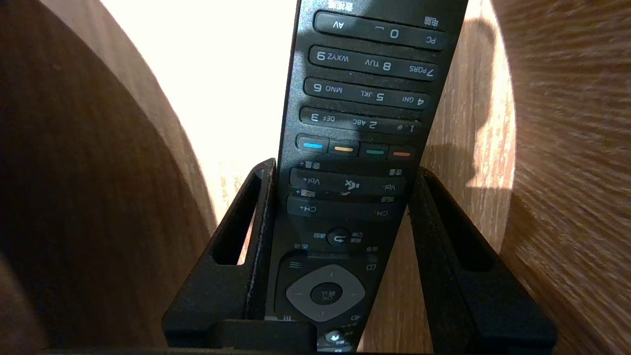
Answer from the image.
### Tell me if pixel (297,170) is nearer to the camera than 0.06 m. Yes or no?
No

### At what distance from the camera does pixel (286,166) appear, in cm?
Roughly 10.3 cm

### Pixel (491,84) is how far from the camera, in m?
Roughly 0.144 m

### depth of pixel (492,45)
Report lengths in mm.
Roughly 139 mm

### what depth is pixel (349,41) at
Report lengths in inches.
Roughly 3.6 in

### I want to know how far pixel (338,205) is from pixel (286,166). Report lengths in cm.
Roughly 2.2 cm

